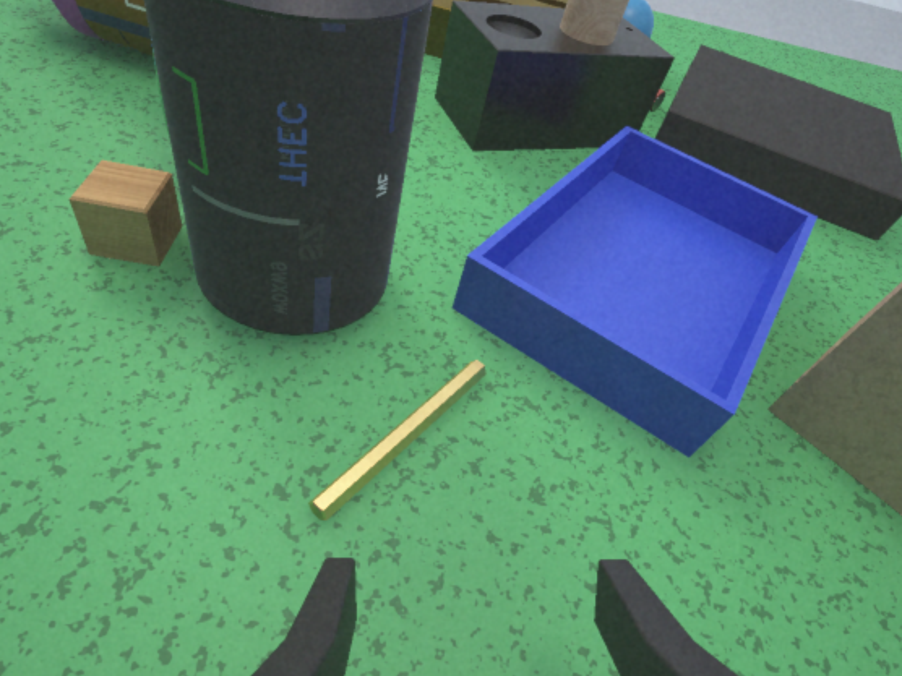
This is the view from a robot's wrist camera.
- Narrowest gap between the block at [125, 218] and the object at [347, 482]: 0.113 meters
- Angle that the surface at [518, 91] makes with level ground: 90°
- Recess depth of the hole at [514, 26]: 0.003 meters
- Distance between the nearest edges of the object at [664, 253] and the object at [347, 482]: 0.022 meters
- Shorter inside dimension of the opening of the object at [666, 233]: 0.098 meters
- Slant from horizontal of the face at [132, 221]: 90°
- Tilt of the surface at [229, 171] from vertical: 0°
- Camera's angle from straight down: 45°
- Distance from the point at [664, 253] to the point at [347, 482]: 0.200 meters
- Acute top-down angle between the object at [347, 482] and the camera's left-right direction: 52°
